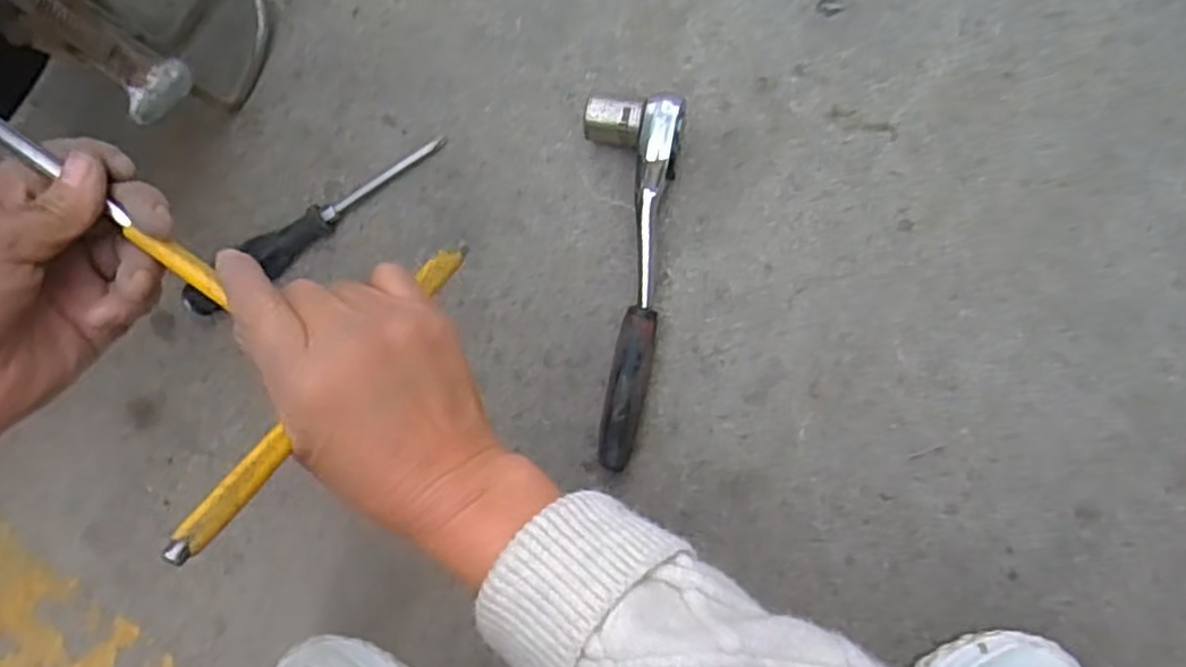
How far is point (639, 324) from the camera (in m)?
0.497
